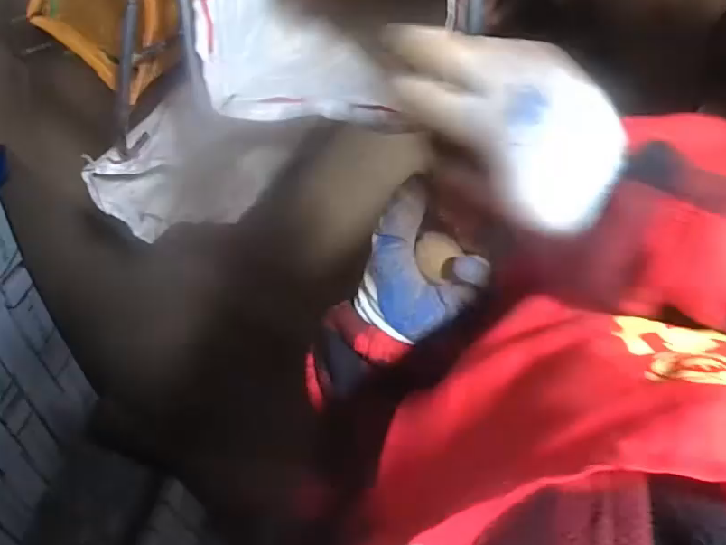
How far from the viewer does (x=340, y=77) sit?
623 millimetres

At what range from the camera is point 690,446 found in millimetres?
143

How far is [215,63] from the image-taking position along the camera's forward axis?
55.3cm

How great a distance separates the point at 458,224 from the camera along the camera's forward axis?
0.380 meters

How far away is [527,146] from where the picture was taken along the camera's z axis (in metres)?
0.262

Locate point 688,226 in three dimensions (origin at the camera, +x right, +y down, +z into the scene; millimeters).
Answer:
(155, -20, 233)

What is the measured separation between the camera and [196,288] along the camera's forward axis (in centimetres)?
171.0

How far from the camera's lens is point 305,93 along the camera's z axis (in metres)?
0.598

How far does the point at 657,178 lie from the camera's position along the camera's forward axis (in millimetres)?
250

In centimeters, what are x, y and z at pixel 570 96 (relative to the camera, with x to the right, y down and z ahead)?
(10.9, -9.4, 27.1)

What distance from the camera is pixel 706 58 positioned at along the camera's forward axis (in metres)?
0.859
